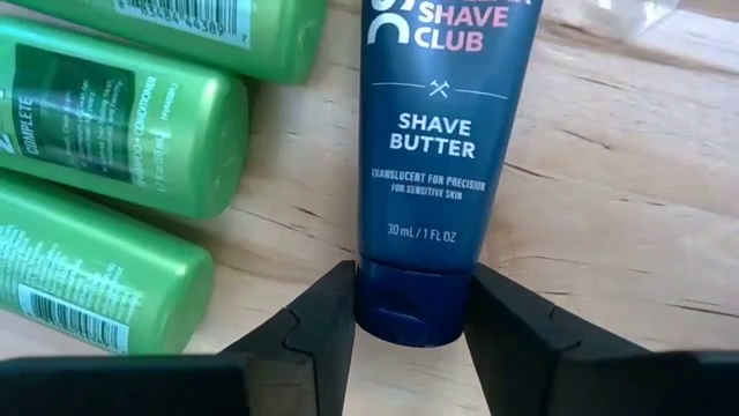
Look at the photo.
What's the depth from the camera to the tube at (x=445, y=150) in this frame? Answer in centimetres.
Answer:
About 7.3 centimeters from the camera.
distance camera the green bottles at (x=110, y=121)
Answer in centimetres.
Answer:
8.2 centimeters from the camera.
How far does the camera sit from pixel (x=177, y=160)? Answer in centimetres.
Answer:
Estimated at 8.4 centimeters.
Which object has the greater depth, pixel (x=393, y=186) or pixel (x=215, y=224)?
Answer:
Pixel (x=215, y=224) lies farther out.
